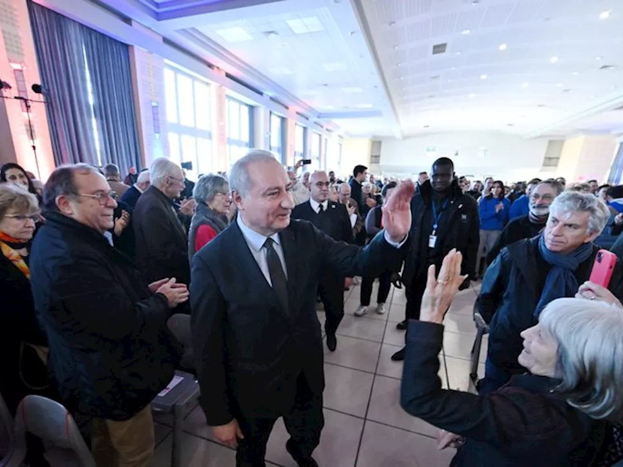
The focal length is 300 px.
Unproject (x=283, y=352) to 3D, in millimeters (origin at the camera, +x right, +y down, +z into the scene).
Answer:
(-121, 488, 1233)

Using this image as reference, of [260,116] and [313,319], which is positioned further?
[260,116]

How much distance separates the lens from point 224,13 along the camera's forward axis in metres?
5.60

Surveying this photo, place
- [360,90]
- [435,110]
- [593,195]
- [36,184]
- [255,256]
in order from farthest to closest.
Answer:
[435,110] > [360,90] > [36,184] > [593,195] > [255,256]

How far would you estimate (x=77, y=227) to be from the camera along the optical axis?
1.15m

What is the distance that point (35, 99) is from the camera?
4.51 m

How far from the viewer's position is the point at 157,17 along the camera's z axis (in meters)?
6.02

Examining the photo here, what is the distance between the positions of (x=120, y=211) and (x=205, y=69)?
23.4ft

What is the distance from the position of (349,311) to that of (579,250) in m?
2.43

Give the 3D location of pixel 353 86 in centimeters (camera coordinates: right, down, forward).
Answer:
(151, -546, 1130)

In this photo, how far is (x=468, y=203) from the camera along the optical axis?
2.71m

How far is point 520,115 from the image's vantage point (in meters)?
16.8

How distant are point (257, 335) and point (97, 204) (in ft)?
2.94

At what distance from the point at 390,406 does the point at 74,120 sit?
665 centimetres

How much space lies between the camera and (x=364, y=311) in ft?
11.9

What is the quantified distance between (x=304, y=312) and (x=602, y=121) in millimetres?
21671

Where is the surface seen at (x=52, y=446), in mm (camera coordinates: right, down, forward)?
(-1198, 981, 1316)

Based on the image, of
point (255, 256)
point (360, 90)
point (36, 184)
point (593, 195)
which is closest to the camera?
point (255, 256)

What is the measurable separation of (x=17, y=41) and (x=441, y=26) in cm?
810

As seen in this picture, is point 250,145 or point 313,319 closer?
point 313,319

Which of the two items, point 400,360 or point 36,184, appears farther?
point 36,184

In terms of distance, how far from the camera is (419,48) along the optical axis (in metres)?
8.26

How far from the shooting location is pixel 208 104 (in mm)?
9360
